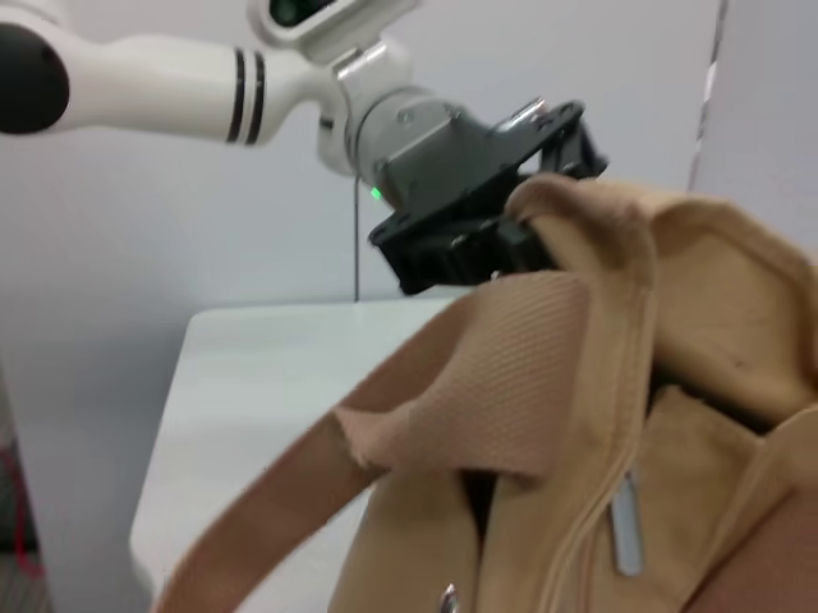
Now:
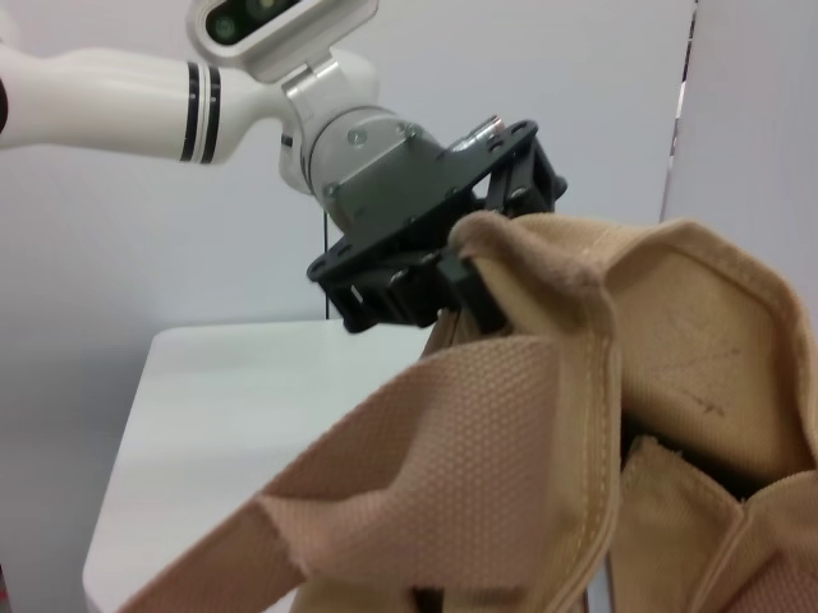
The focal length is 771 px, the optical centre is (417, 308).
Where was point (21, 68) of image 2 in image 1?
[80, 52]
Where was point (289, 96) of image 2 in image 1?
[340, 77]
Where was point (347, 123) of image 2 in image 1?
[394, 103]
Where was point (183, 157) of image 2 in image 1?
[229, 138]
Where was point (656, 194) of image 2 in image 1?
[683, 178]
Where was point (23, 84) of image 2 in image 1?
[83, 69]
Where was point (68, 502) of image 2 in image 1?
[107, 478]
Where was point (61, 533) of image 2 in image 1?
[100, 508]
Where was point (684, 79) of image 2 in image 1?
[712, 63]
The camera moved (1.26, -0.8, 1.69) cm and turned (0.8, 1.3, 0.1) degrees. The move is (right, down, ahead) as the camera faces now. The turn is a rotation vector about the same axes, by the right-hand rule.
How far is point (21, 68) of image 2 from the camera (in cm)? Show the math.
Same point in image 1: (80, 52)
Lens distortion: small
Corrected for the turn = (80, 52) rotated by (-0.8, -1.3, -0.1) degrees = (60, 62)
Shift in x = 60 - 21 = 39 px
Pixels from centre = 60 - 417 = -357 px
Depth = (focal length * move right - pixels from centre * move ahead) / shift = (771 * 1.26 - (-357) * 1.69) / 39 = (971.46 - (-603.33)) / 39 = 1574.79 / 39 = 40.4 cm
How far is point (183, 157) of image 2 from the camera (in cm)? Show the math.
Same point in image 1: (229, 138)
Lens distortion: small
Corrected for the turn = (229, 138) rotated by (-0.8, -1.3, -0.1) degrees = (211, 149)
Shift in x = 211 - 183 = 28 px
Pixels from centre = 211 - 417 = -206 px
Depth = (focal length * move right - pixels from centre * move ahead) / shift = (771 * 1.26 - (-206) * 1.69) / 28 = (971.46 - (-348.14)) / 28 = 1319.6 / 28 = 47.1 cm
